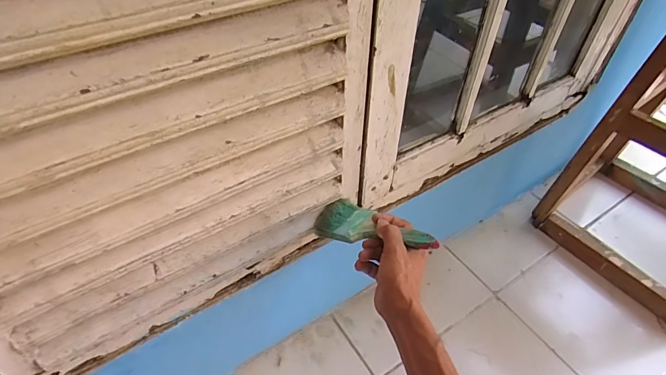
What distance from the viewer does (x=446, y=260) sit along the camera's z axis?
89.1cm

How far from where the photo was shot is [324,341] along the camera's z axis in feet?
2.495

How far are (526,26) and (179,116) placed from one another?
0.784 meters

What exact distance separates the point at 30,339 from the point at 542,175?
42.50 inches

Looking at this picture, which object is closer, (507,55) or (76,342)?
(76,342)

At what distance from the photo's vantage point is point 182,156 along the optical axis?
385mm

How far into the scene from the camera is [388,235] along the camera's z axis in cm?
48.2

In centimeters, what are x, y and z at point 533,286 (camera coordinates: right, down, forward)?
(44.1, 21.7, 85.2)

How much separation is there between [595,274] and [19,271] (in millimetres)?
1015

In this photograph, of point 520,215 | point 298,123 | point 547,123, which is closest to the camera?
point 298,123

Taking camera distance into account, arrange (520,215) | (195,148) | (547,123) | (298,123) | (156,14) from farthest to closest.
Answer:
1. (520,215)
2. (547,123)
3. (298,123)
4. (195,148)
5. (156,14)

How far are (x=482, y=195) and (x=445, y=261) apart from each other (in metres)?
0.196

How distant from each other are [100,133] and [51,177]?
0.052 metres

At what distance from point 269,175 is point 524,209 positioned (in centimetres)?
77.3

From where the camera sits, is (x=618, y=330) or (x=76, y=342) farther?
(x=618, y=330)

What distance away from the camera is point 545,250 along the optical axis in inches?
36.01

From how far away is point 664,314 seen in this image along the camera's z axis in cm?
78.6

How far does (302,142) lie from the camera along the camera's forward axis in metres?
0.471

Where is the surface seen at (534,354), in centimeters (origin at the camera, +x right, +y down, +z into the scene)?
(39.5, 32.7, 76.0)

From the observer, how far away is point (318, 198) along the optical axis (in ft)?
1.822

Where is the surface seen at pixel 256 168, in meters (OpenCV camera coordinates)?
(-0.089, -0.022, 0.451)

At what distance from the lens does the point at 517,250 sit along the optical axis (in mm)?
924

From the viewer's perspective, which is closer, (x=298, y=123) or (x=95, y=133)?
(x=95, y=133)
